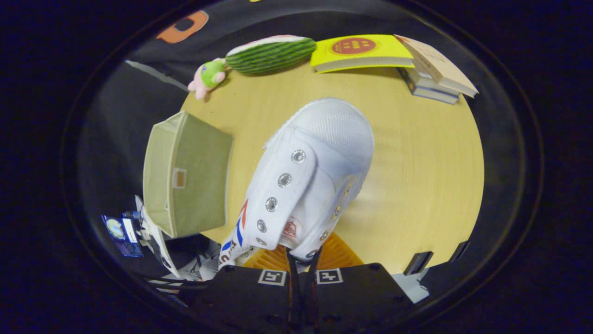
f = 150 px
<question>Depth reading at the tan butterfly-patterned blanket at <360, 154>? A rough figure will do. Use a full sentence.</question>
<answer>I can't find the tan butterfly-patterned blanket in this picture.</answer>
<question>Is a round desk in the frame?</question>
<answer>yes</answer>
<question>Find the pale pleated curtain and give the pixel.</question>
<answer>This image doesn't seem to have a pale pleated curtain in it.</answer>
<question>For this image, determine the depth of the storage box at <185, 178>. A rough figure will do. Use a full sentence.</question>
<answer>By my estimate, the storage box at <185, 178> is 23 cm from the camera.</answer>
